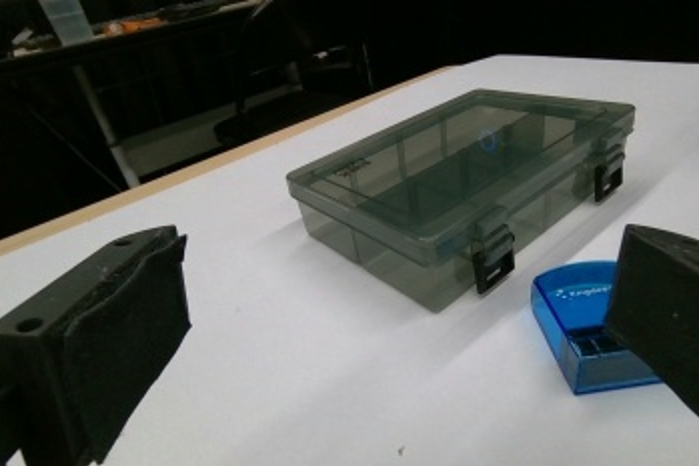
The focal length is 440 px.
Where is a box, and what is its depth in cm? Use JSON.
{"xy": [463, 179], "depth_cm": 29.9}
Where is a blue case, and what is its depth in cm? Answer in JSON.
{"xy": [581, 331], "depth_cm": 17.3}
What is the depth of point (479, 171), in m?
0.308
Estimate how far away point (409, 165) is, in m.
0.354
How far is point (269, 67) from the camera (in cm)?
108.9
